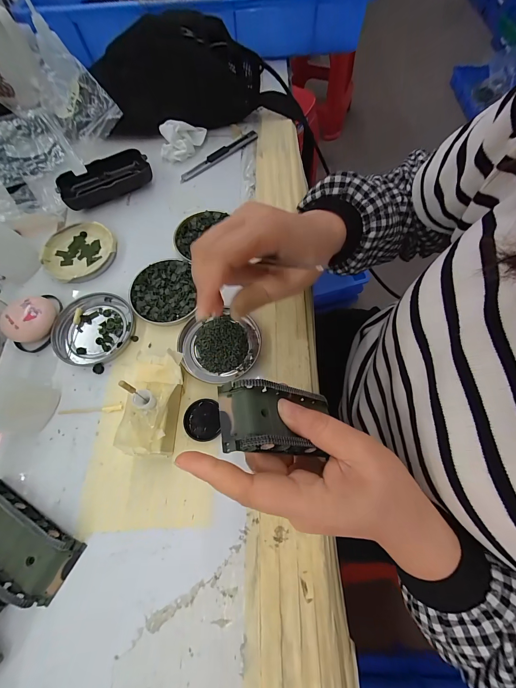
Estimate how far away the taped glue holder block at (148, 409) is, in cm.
23.5
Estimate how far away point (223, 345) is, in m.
0.27
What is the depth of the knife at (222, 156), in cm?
37.7
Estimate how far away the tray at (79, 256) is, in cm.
32.1
